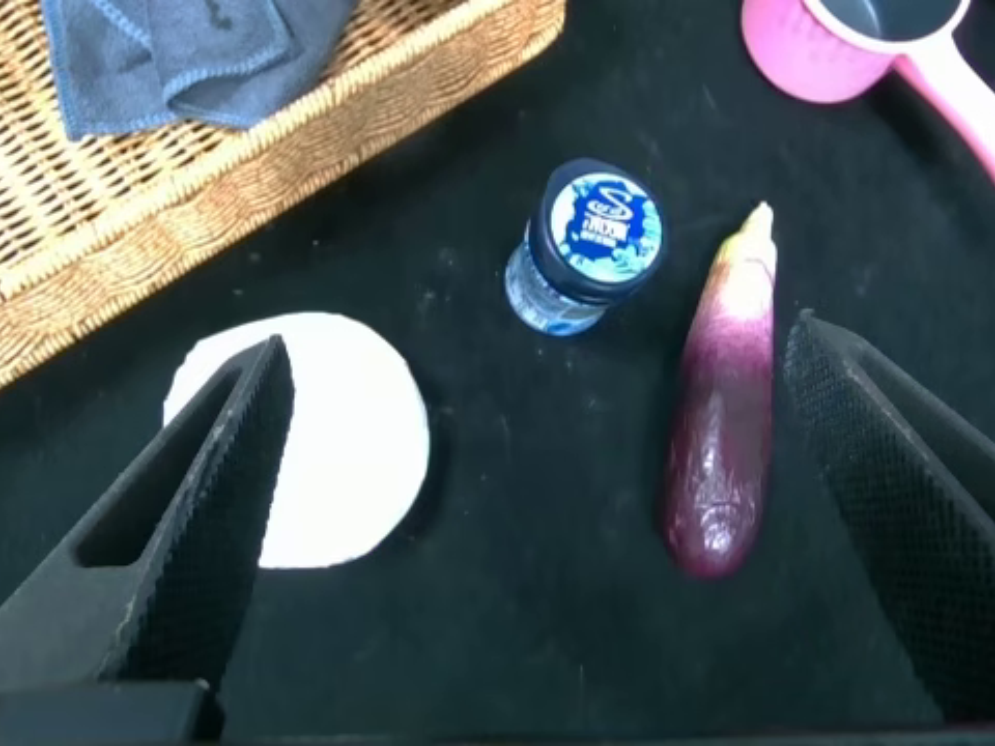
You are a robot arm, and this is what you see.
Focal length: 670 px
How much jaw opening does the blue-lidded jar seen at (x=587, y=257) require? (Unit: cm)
Roughly 4.4 centimetres
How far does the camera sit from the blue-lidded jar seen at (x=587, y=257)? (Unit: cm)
Roughly 22.7 centimetres
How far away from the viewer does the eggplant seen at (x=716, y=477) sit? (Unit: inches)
Roughly 10.4 inches
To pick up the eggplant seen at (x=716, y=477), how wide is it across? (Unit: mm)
Roughly 35 millimetres
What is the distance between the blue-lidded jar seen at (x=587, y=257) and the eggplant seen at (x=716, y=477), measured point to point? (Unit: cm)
Roughly 10.5 centimetres
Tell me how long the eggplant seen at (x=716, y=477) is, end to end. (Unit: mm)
Roughly 161 millimetres
